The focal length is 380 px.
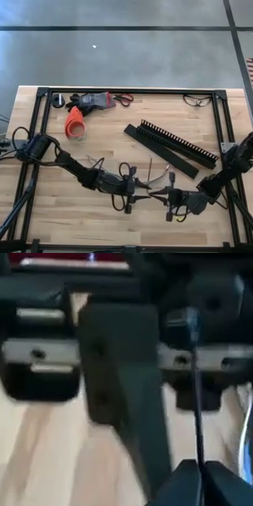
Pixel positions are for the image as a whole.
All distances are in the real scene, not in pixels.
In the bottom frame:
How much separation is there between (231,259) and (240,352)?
38mm

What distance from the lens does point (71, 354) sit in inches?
6.53

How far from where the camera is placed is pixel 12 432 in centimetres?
29.3

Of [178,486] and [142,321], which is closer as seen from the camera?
[178,486]

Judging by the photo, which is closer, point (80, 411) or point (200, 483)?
point (200, 483)

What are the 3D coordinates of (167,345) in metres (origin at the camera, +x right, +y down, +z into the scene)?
(0.017, -0.014, 0.157)

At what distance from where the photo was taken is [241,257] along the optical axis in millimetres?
155

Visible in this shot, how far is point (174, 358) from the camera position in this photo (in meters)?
0.161

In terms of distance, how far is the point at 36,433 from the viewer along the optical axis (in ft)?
0.957

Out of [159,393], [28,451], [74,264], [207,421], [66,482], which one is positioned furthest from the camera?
[74,264]

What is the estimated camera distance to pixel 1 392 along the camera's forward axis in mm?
341

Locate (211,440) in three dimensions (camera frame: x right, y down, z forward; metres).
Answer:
(0.065, 0.047, 0.285)

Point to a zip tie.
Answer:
(197,405)

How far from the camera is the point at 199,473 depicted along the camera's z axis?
91mm

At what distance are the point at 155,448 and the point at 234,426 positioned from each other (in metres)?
0.202

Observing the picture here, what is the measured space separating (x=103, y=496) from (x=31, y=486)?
46mm

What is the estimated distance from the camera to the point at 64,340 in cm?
16.1

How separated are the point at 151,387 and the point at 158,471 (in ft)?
0.097
